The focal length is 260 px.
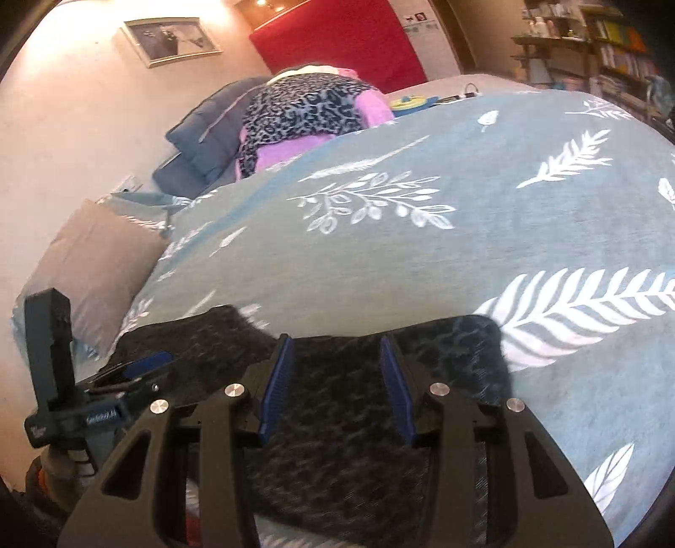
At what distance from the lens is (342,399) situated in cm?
17.2

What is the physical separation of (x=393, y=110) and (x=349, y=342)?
1213 mm

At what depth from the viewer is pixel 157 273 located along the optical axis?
0.61m

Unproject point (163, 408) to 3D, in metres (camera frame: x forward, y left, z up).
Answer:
(0.061, 0.054, -0.041)

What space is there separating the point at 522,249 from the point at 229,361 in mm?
321

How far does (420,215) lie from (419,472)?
28.0 centimetres

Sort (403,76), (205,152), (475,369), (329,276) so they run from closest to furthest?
(475,369) < (329,276) < (205,152) < (403,76)

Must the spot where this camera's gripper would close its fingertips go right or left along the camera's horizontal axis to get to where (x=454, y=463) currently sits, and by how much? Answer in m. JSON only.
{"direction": "right", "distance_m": 0.026}

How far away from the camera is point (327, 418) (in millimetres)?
166

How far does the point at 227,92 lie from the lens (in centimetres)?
139.5

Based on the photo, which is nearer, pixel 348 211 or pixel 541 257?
pixel 541 257

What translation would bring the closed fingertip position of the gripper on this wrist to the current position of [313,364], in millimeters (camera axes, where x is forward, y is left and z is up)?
(75, 20, -35)

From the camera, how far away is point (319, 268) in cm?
32.6

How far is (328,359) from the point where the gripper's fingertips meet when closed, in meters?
0.08

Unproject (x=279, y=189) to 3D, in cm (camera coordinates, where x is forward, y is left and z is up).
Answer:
(58.6, 13.3, 21.0)

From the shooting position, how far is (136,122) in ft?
3.18

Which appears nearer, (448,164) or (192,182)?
(448,164)

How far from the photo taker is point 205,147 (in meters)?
1.16

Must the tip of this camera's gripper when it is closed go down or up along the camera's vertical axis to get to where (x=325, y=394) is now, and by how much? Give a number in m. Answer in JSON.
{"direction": "down", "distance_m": 0.051}

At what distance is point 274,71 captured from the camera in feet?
8.21

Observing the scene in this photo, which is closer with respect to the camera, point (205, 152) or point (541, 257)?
point (541, 257)

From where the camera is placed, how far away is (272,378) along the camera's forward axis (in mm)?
85

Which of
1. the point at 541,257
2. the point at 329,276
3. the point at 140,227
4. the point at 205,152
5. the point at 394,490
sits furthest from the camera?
the point at 205,152

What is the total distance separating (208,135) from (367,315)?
4.777 ft

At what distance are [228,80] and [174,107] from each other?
0.88 meters

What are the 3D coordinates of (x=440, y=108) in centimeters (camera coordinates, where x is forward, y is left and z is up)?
(48.9, -25.0, 40.3)

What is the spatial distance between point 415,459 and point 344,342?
0.356 ft
